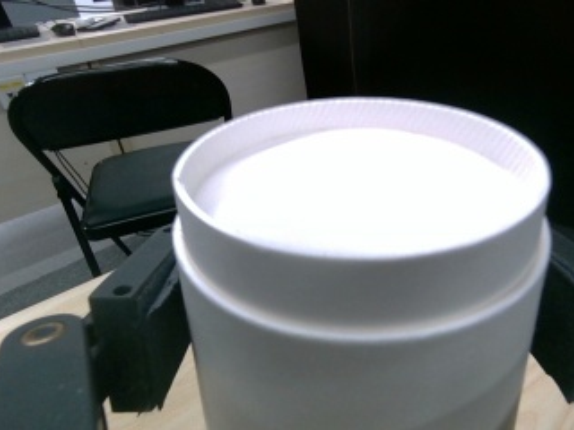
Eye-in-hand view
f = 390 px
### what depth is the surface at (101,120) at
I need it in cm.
85.0 centimeters

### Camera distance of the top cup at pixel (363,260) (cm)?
4.5 centimeters

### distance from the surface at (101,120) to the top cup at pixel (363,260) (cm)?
92.3 centimeters

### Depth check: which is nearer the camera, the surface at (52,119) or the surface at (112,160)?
The surface at (52,119)

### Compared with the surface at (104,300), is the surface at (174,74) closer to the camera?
Nope

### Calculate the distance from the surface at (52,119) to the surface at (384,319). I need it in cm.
93.6 centimeters

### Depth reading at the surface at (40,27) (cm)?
138.6 centimeters

